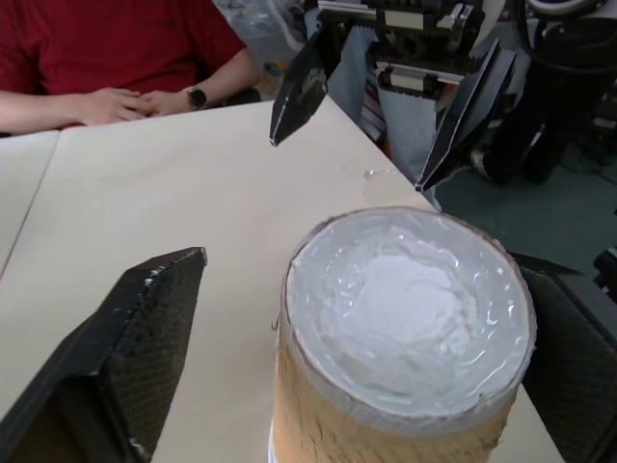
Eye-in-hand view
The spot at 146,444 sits 0.065 meters from the camera.
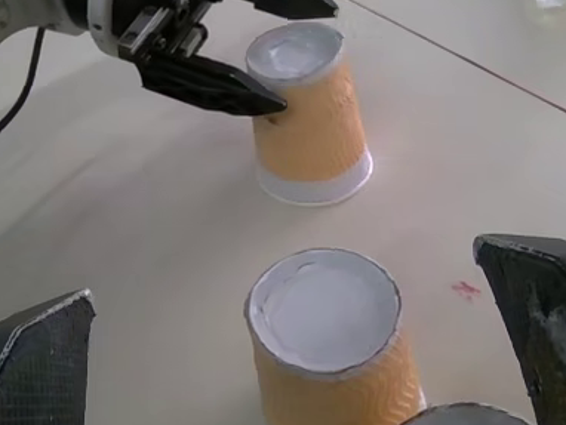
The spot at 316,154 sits 0.331 meters from the camera.
